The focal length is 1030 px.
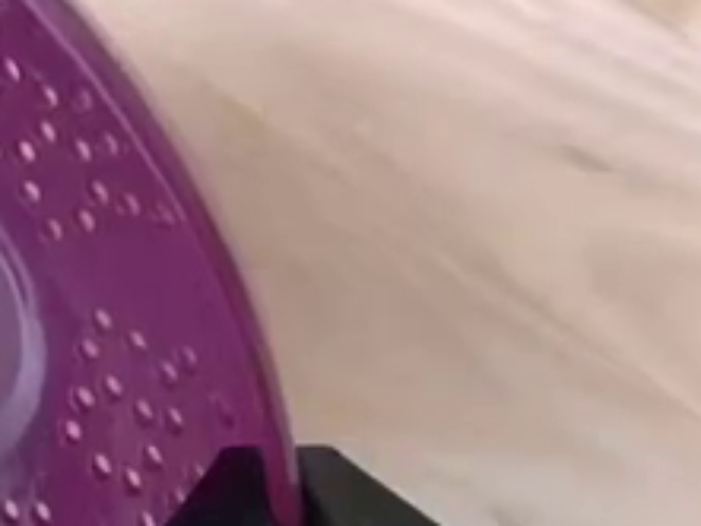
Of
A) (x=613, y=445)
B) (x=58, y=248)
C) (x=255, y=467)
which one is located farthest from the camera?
(x=613, y=445)

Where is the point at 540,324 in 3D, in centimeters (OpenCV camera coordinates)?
(3.1, 1.1, 18.2)

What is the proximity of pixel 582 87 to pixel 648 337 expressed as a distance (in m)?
0.042

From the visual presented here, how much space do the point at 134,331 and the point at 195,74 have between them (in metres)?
0.077

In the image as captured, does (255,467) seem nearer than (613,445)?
Yes

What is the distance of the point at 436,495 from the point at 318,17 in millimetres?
88

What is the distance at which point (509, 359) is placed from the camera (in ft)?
0.604

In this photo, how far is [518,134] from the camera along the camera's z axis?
17.9 cm

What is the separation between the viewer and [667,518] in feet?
0.598

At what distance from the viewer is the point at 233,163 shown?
190 millimetres

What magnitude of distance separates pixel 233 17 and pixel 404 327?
0.064m

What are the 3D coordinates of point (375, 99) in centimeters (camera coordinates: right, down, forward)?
(0.3, -2.8, 18.3)

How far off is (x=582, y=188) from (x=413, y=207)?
2.7 centimetres

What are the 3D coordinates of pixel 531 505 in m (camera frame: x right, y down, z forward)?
(0.031, 0.043, 0.187)

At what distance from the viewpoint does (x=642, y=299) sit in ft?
0.587

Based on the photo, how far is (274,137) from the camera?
0.615ft

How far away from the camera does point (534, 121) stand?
0.179 m

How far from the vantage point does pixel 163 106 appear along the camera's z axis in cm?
19.1

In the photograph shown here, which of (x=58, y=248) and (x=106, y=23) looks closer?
(x=58, y=248)

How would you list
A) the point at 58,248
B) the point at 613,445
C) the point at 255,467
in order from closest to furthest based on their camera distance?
the point at 255,467 < the point at 58,248 < the point at 613,445

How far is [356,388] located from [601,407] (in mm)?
42

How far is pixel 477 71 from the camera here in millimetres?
180
